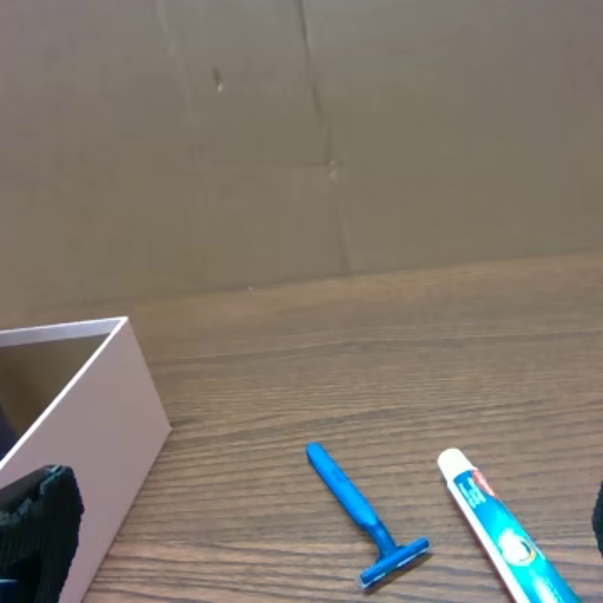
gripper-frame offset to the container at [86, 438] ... 145 mm left / 135 mm down / 183 mm forward.
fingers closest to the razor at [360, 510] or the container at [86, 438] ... The razor.
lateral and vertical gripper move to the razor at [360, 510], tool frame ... 16 mm right / 163 mm down.
